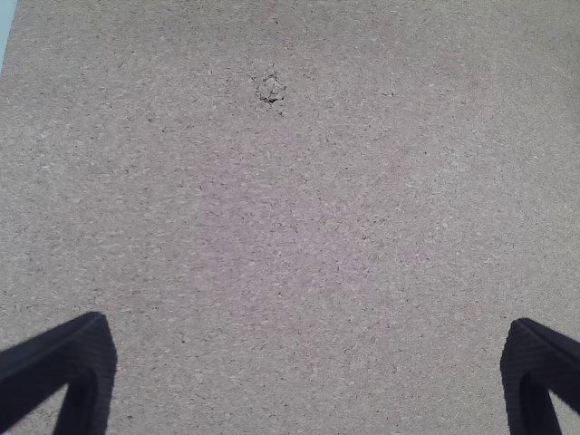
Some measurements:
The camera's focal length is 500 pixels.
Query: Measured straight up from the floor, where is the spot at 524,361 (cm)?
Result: ~11.4cm
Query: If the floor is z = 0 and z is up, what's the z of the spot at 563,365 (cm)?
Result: ~12.9cm
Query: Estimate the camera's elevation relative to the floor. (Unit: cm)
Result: ~18.8cm
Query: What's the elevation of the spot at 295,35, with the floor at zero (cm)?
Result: ~0.0cm
